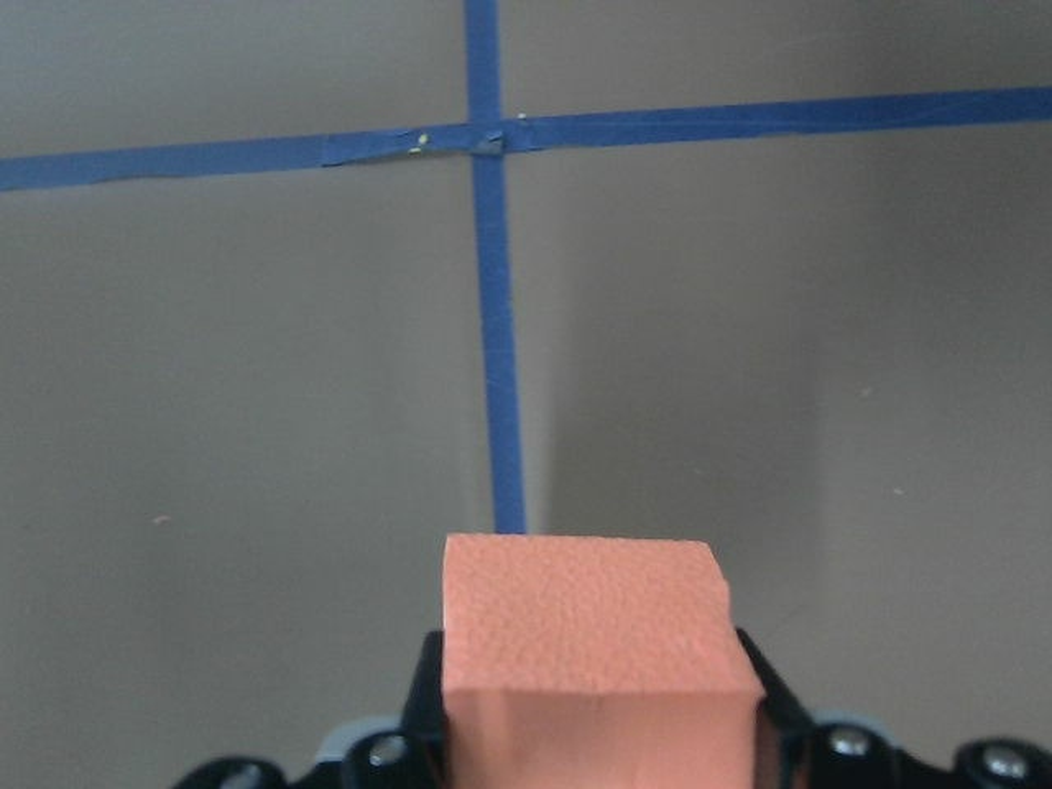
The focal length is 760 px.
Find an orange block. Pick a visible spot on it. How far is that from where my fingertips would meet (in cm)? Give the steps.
Where the fingertips would meet: pixel (586, 672), depth: about 16.0 cm
Orange block: pixel (597, 669), depth: about 13.0 cm
Forward = object depth - fingertip depth = 13.0 - 16.0 = -3.0 cm
Right of the fingertips: about 0.0 cm
Down from the fingertips: about -1.1 cm
Straight-line distance = sqrt(forward^2 + right^2 + down^2) = sqrt((-3.0)^2 + 0.0^2 + (-1.1)^2) = 3.2 cm
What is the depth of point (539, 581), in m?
0.155
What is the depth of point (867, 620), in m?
0.240
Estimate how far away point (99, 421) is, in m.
0.241
